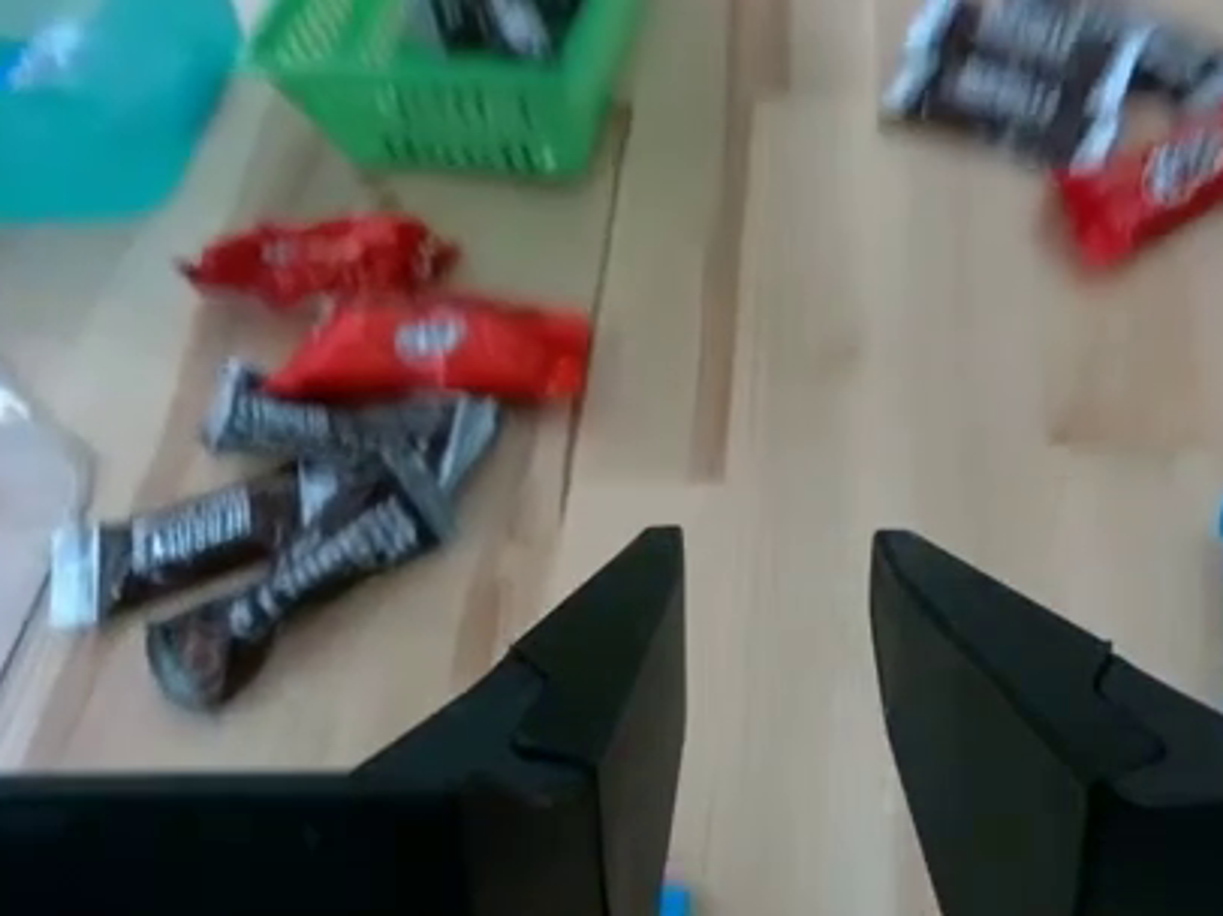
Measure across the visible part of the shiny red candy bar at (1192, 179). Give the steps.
Real span ~ 2.7 cm
Edge pixels: (1170, 133), (1207, 209)
Span in pixels = sqrt((1207 - 1170)**2 + (209 - 133)**2) = 85 px
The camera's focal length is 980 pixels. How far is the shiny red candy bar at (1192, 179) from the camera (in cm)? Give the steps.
Distance = focal length * real span / span in pixels = 980 * 2.7 / 85 = 31.1 cm
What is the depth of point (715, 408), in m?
0.283
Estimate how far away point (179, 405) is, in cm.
30.4
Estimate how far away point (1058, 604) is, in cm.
24.2
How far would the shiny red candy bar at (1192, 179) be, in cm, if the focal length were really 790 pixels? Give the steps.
Distance = focal length * real span / span in pixels = 790 * 2.7 / 85 = 25.1 cm
